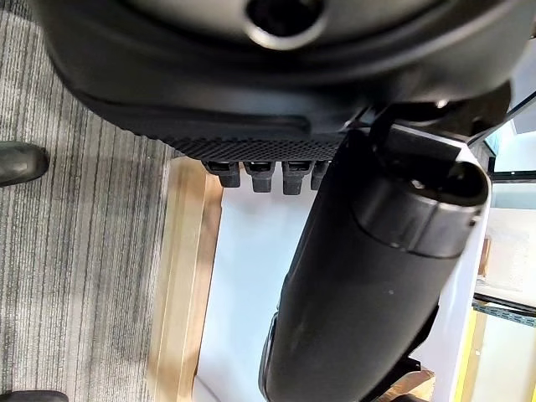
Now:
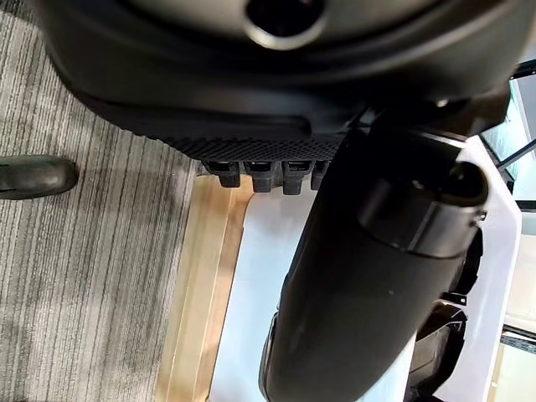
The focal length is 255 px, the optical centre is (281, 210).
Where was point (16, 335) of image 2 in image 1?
[0, 325]
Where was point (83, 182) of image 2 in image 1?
[54, 168]
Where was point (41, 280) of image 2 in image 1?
[19, 269]
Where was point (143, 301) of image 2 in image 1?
[127, 286]
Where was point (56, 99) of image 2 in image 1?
[19, 82]
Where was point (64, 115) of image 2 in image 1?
[29, 98]
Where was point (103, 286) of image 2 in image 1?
[84, 274]
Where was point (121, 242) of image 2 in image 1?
[99, 228]
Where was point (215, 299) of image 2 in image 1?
[197, 279]
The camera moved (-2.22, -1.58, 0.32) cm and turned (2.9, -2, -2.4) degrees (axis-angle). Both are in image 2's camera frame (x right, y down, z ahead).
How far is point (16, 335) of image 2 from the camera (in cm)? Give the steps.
Match in image 1: (0, 325)
Lens distortion: too large to triangulate
Depth by eye: about 42.6 cm
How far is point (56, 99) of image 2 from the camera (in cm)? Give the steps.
Match in image 1: (19, 82)
Lens distortion: small
With the camera's turn undone = (19, 82) rotated by (-2.9, 2, 2.4) degrees = (48, 92)
Shift in x = 48 - 56 = -8 px, too small to triangulate
Depth by eye: about 42.9 cm
